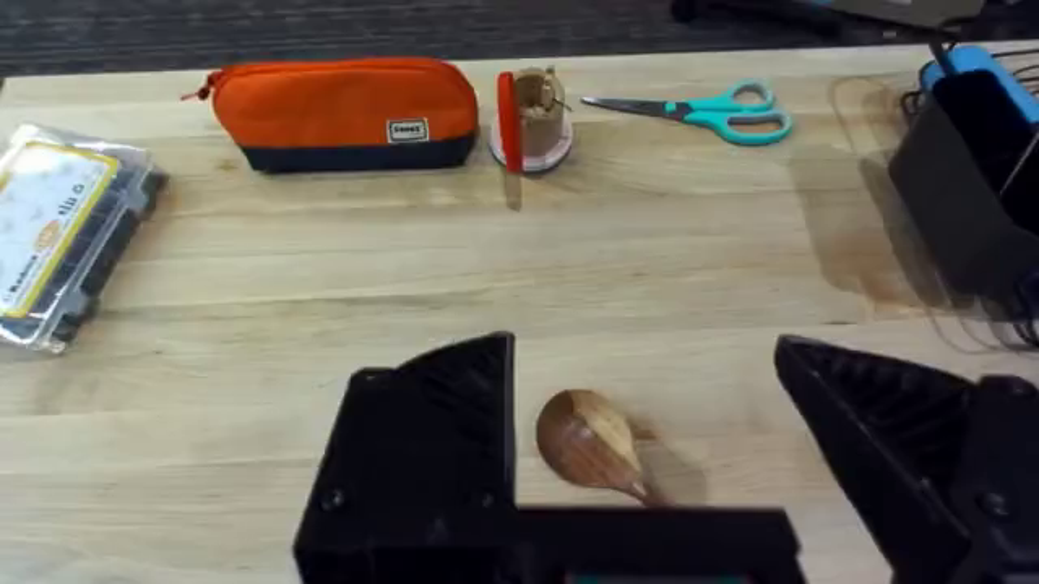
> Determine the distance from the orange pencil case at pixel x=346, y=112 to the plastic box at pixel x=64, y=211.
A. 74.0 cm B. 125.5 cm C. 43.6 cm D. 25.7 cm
D
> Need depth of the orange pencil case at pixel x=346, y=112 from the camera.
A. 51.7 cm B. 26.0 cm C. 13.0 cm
A
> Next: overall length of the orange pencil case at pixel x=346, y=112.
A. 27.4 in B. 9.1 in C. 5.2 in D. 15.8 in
B
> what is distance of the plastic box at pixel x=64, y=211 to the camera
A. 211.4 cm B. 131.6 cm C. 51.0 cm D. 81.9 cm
C
